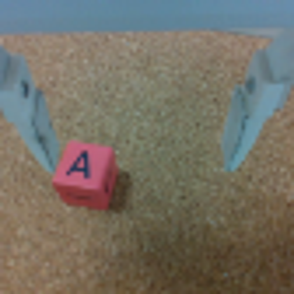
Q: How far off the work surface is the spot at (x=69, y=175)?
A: It's 3.5 cm up.
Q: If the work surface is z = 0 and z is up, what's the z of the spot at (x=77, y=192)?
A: It's 2.5 cm up.
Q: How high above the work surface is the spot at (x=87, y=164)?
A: Its height is 3.5 cm.
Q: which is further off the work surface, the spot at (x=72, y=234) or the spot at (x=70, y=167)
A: The spot at (x=70, y=167) is higher.
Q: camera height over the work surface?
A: It's 25.4 cm up.
